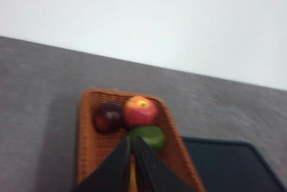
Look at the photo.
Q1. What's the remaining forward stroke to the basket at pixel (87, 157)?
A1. 17.9 cm

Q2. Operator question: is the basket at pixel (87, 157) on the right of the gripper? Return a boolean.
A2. false

